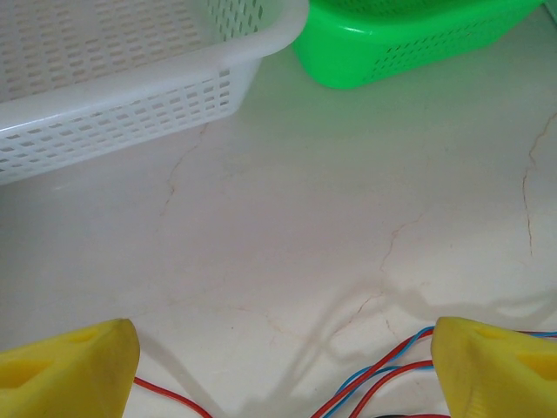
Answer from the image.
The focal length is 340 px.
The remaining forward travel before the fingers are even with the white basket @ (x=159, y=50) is 9.5 inches.
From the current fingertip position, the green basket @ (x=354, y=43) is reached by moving 1.7 inches right, 2.9 inches up and 6.1 inches forward.
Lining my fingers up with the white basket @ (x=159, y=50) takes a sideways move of 4.0 inches left.
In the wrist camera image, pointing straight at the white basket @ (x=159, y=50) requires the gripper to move up.
